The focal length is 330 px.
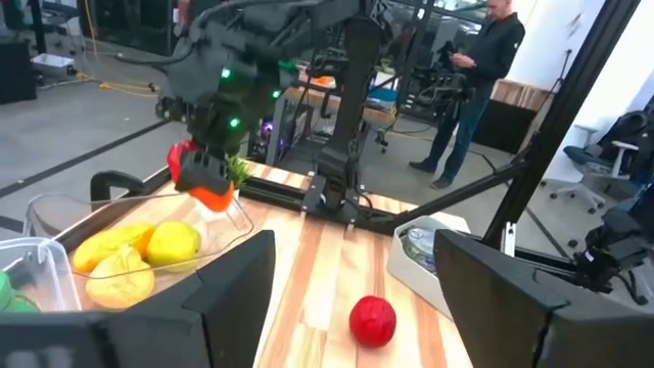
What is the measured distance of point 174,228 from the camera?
1.603 ft

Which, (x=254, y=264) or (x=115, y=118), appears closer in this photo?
(x=254, y=264)

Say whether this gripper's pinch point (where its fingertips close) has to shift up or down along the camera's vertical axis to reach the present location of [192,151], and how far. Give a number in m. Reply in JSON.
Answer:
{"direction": "up", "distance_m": 0.059}

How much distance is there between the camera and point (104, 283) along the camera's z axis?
1.323ft

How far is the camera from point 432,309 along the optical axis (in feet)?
1.83

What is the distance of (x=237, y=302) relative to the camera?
72 mm

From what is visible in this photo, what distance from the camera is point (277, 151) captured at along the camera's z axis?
2122 millimetres

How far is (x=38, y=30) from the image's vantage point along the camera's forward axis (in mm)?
3556

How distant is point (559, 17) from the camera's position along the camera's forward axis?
376.8cm

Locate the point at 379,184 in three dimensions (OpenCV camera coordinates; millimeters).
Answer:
(441, -24, 2896)

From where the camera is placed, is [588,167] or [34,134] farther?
[588,167]

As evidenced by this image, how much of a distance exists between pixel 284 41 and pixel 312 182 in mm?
486

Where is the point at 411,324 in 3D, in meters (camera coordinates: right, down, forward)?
(0.129, 0.216, 0.518)

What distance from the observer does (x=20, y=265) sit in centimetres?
30.1

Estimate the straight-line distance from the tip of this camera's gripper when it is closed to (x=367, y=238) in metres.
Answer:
0.61

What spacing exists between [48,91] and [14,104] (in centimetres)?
44.4

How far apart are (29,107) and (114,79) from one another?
4.142ft

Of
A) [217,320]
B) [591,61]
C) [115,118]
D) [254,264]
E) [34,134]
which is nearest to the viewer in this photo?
[217,320]

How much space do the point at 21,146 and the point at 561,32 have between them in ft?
17.32

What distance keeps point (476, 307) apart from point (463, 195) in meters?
0.64

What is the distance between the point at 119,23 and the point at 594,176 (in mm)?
6383

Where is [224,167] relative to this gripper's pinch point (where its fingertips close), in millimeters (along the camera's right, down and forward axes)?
(-133, -43, 280)

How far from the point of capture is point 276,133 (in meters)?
2.02

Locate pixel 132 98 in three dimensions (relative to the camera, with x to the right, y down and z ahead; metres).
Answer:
(-2.094, -0.943, 3.497)

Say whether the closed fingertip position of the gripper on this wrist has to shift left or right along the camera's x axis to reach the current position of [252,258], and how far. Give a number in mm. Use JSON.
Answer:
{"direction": "left", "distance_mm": 29}

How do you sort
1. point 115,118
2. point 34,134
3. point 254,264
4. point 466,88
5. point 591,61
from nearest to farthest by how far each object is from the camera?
point 254,264
point 591,61
point 466,88
point 34,134
point 115,118

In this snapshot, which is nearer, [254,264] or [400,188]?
[254,264]
